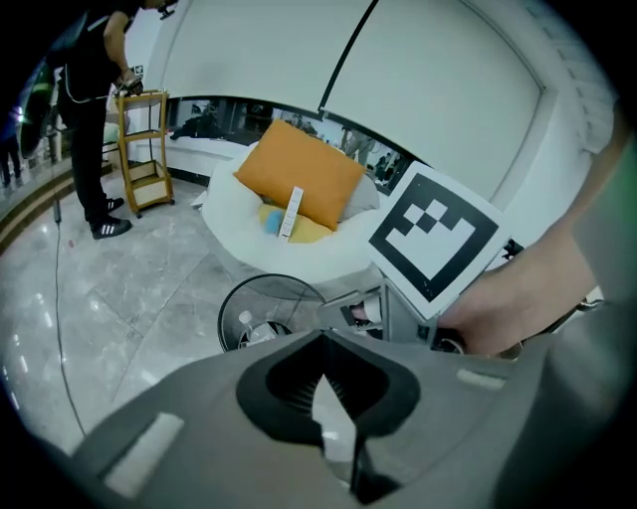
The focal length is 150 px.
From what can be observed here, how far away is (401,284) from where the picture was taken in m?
0.094

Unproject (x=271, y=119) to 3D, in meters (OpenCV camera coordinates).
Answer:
(-0.510, -1.399, 1.186)

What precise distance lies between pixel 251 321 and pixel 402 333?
372mm

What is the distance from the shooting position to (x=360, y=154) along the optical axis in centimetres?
130.3

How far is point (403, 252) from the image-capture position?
0.307 feet

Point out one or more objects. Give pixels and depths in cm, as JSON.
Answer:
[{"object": "bin", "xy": [240, 308], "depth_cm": 32.9}]

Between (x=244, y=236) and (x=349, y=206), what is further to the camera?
(x=349, y=206)

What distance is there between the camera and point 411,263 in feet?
0.294

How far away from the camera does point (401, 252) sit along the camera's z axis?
0.094 metres

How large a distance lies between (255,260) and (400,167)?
139.5 centimetres

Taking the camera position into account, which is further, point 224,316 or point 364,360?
point 224,316

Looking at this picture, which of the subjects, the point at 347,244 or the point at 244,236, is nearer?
the point at 244,236

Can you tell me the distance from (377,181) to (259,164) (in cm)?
101.1

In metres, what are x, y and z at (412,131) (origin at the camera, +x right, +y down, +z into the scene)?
(0.663, -0.904, 0.805)

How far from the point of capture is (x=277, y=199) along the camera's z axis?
62.7 cm

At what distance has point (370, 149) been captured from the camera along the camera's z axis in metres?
1.243

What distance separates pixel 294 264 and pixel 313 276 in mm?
81

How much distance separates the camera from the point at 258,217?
0.577 metres
